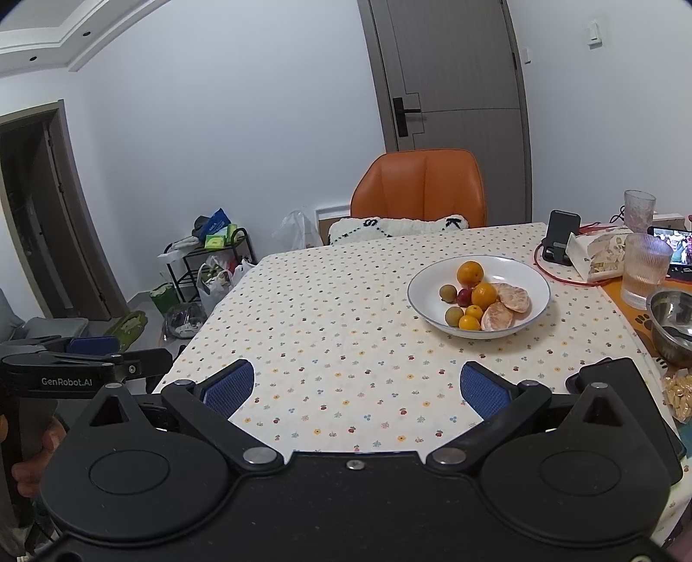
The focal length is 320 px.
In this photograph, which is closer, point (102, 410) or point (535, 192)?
point (102, 410)

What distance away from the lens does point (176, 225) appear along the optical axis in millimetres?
2152

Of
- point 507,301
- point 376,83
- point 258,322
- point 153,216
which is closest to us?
point 507,301

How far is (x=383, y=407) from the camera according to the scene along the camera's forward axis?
13.01 inches

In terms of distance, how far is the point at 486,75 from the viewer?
147.3 centimetres

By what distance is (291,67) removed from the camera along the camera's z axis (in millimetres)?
1579

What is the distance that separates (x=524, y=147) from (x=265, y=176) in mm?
1635

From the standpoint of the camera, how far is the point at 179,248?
1983 millimetres

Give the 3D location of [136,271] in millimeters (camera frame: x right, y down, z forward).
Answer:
(-1959, -127, 2401)

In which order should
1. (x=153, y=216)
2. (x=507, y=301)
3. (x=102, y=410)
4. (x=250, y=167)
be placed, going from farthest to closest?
(x=153, y=216) → (x=250, y=167) → (x=507, y=301) → (x=102, y=410)

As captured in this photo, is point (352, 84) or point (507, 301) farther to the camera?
point (352, 84)

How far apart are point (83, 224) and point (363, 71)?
2477 millimetres

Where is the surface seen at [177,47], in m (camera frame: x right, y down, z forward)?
(-1.212, -1.616, 1.488)

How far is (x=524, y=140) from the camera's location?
63.81 inches

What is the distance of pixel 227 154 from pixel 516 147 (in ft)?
5.995

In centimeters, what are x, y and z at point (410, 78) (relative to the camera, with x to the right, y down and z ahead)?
(31.2, -117.6, 154.9)

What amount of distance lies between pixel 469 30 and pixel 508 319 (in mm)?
1856

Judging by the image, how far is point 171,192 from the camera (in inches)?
79.82

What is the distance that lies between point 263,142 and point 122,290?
1.862 metres

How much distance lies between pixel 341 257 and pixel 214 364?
371mm

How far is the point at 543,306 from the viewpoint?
366 mm

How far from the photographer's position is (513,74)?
1.435 metres

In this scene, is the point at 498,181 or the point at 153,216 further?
the point at 153,216
